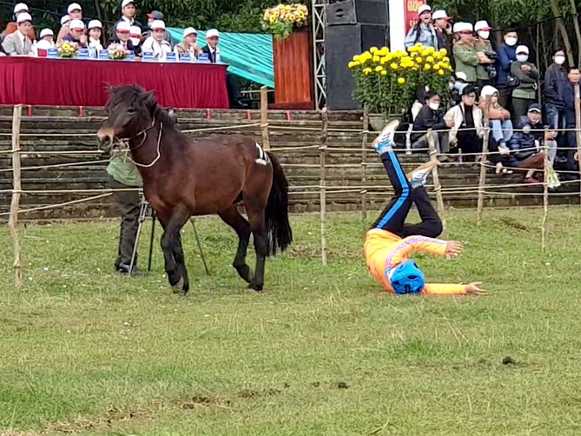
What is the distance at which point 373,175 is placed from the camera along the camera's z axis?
1820cm

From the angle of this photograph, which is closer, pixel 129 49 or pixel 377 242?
pixel 377 242

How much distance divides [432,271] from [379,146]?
2332 millimetres

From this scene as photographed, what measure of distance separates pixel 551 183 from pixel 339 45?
493 cm

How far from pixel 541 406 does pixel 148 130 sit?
239 inches

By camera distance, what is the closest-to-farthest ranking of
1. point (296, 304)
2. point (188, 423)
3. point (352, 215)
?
1. point (188, 423)
2. point (296, 304)
3. point (352, 215)

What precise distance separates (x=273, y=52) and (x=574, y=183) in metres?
6.22

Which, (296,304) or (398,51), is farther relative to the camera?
(398,51)

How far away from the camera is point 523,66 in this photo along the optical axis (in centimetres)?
2057

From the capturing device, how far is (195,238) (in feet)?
45.0

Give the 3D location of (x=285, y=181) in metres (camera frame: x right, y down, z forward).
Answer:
(-0.05, -0.36, 12.55)

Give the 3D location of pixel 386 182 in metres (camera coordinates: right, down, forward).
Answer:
(1.38, -0.50, 17.92)

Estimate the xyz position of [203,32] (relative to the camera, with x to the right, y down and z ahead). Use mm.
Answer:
(-1725, -3683, 24936)

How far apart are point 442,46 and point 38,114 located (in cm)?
685

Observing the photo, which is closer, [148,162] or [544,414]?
[544,414]

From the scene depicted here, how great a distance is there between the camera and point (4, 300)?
35.6 feet

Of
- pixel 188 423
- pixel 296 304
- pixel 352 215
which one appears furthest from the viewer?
pixel 352 215

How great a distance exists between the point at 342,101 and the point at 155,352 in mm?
13289

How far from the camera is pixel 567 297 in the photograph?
10.6 metres

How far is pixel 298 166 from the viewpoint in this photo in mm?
16281

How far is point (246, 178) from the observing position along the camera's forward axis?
39.7 feet

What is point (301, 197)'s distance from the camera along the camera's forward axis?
1752 centimetres

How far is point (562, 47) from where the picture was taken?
29.1 metres
